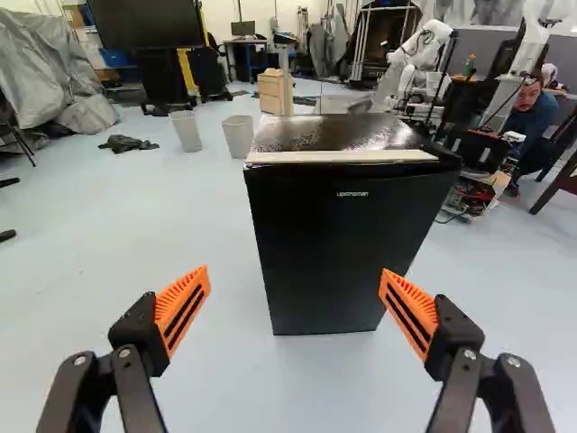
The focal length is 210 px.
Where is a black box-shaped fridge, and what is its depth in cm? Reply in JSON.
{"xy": [347, 188], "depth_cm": 48.0}
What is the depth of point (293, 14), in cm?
678.5
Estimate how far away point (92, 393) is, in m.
0.10
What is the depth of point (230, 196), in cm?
184.4
